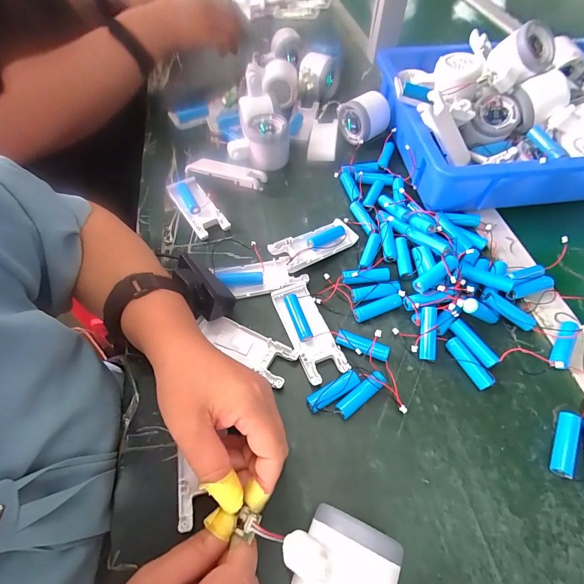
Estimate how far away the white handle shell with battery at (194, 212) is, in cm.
41.8
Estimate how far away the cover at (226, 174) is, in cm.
44.6
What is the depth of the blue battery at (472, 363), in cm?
30.3
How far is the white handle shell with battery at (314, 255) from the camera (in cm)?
37.0
